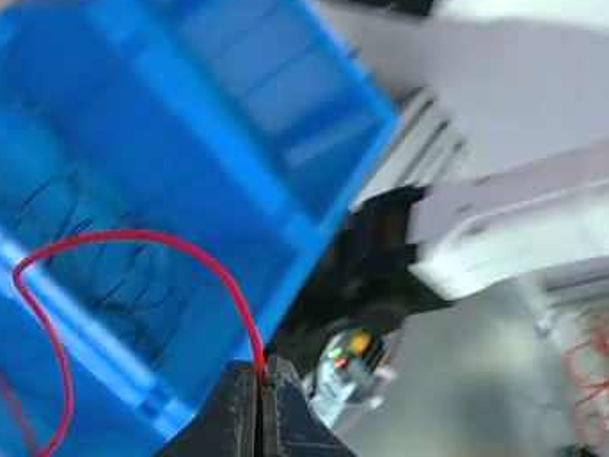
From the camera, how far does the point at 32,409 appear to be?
1.327 ft

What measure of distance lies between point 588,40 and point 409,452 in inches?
16.45

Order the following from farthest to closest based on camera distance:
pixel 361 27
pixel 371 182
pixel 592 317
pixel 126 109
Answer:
pixel 592 317 > pixel 361 27 > pixel 371 182 > pixel 126 109

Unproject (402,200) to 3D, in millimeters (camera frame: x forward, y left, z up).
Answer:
(481, -66, 19)

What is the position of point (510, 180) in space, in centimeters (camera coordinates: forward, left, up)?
(42.5, -12.2, 2.8)

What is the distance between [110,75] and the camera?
1.343ft

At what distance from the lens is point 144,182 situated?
1.523 ft

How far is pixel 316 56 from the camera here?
527 millimetres

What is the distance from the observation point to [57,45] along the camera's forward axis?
410mm

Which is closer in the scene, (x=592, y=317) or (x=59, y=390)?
(x=59, y=390)

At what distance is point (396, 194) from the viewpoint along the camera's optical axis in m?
0.489

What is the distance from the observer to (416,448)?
0.631 m

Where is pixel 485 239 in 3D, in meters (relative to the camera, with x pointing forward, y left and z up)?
(0.417, -0.106, -0.007)

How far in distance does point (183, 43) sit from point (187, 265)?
18.9cm

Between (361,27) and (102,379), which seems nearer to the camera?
(102,379)

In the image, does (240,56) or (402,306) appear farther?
(240,56)

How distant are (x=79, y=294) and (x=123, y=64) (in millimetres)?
151

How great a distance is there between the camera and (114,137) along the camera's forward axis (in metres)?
0.446

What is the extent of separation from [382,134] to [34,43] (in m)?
0.249

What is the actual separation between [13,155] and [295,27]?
220mm

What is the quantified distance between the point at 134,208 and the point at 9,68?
121mm

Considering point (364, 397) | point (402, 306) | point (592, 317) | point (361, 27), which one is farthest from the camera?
point (592, 317)

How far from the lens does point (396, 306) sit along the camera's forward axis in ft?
1.541
